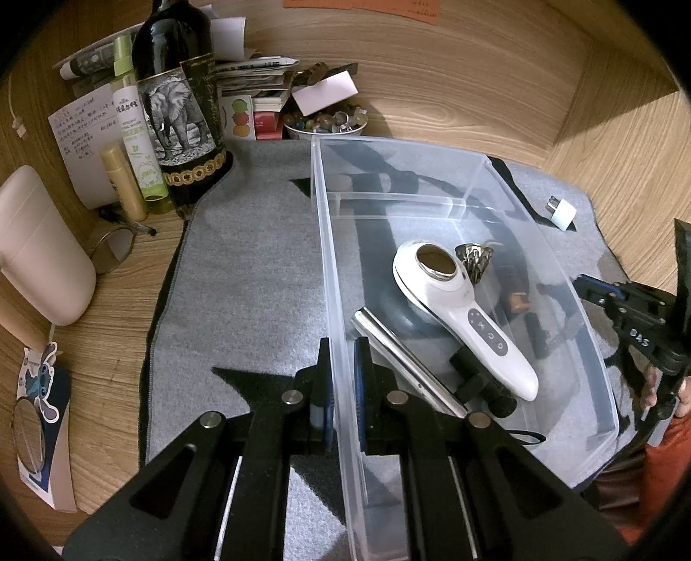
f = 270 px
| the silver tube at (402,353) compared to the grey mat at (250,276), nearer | the silver tube |
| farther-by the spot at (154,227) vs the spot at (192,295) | 5.1 cm |
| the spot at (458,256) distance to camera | 21.0 cm |
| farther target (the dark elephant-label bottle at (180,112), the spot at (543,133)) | the spot at (543,133) |
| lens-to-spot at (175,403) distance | 13.6 cm |
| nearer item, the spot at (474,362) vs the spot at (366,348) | the spot at (366,348) |
